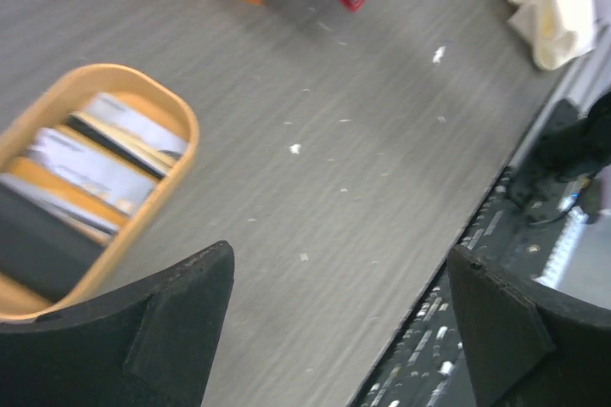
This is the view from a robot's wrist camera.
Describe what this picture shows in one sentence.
A gripper's two black fingers are over a grey surface dotted with small white scraps, with a tan rounded container of flat items on the left and some dark clutter on the right.
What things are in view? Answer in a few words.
Tan container with flat items, grey surface, white scraps, black gripper fingers
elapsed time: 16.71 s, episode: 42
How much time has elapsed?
The elapsed time is 16.71 s.
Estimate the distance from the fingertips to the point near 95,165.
225 millimeters.
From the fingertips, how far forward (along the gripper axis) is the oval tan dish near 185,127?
166 millimeters.
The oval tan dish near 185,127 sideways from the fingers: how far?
Left: 132 millimeters.
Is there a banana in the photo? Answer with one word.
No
